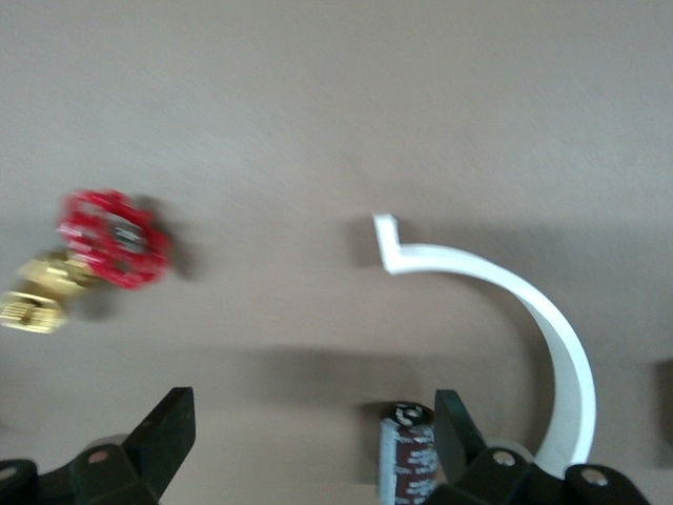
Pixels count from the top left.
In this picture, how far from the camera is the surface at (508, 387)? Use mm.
220 millimeters
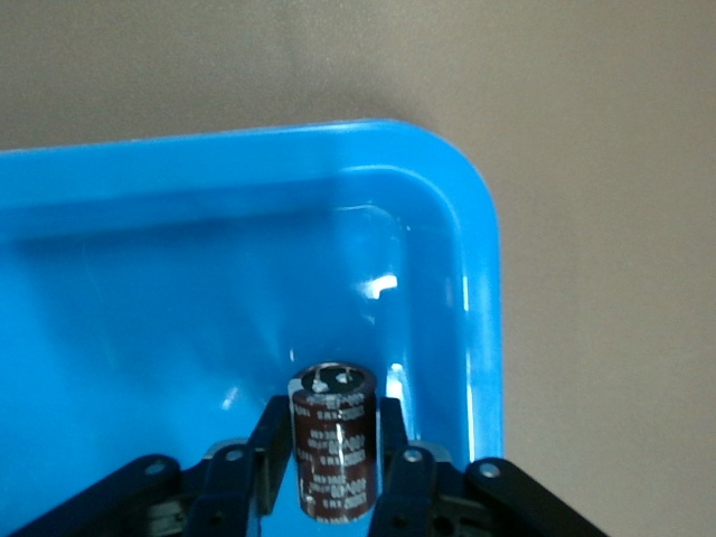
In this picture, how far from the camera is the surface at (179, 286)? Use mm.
149 millimeters
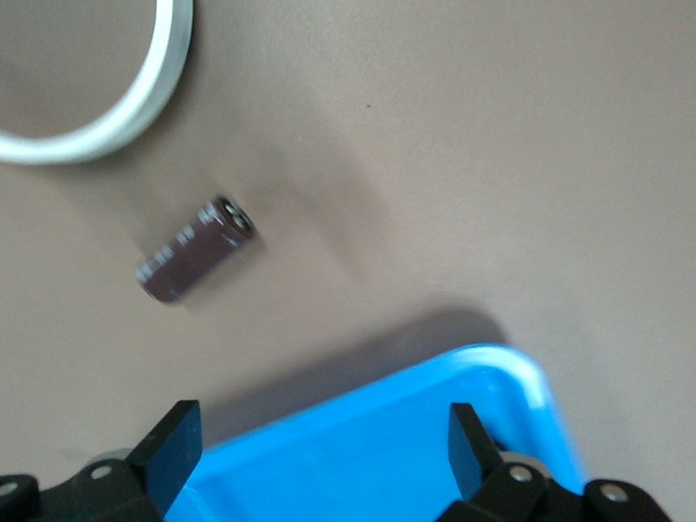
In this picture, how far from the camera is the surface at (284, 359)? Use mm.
262 millimeters
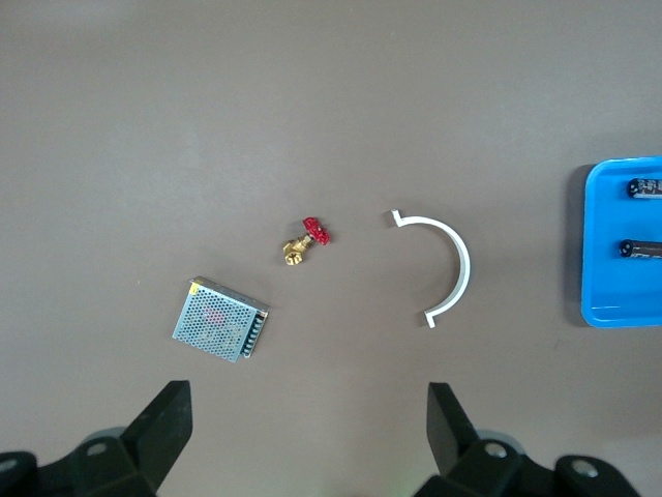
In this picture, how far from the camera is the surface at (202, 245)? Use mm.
651 millimeters
